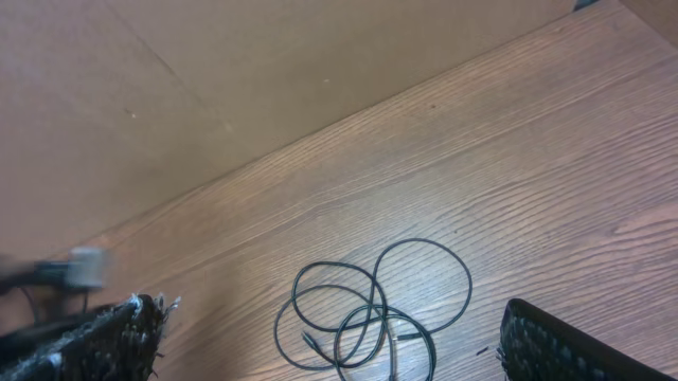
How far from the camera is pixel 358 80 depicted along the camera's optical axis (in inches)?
24.27

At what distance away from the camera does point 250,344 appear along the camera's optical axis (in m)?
0.562

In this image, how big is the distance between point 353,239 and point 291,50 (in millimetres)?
318

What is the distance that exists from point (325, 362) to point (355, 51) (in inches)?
19.36

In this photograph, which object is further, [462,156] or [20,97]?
[462,156]

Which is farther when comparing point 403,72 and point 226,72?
point 403,72

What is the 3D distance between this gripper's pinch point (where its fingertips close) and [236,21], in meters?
0.464

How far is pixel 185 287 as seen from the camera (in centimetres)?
63.9

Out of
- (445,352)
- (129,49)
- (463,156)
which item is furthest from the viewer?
(463,156)

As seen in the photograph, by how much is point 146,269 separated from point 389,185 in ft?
1.654

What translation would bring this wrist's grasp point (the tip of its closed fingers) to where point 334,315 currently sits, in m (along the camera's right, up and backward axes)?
(-0.002, -0.166, -0.448)

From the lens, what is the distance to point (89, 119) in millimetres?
508

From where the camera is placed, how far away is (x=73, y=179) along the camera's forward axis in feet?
1.961

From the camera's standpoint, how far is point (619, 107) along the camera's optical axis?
54.1 cm

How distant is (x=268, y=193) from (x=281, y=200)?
1.32 inches

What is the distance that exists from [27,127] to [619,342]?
0.850 m

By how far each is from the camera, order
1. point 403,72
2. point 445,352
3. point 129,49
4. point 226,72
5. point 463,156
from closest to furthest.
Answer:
point 129,49 < point 445,352 < point 226,72 < point 463,156 < point 403,72

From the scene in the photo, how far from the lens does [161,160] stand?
2.055 ft

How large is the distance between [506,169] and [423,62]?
9.58 inches

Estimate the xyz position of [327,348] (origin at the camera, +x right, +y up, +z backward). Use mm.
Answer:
(-12, -246, -526)

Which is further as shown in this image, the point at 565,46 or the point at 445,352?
the point at 565,46

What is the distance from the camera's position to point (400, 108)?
65.7cm

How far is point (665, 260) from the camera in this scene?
1.472 ft

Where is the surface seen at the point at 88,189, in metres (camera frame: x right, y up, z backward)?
(-0.457, -0.002, -0.630)

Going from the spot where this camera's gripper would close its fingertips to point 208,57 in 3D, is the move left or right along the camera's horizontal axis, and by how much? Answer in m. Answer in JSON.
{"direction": "left", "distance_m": 0.181}

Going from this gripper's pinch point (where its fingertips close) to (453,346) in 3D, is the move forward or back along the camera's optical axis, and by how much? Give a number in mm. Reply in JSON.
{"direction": "forward", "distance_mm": 385}

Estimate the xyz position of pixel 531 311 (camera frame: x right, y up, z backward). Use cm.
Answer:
(4.8, -3.0, -8.4)
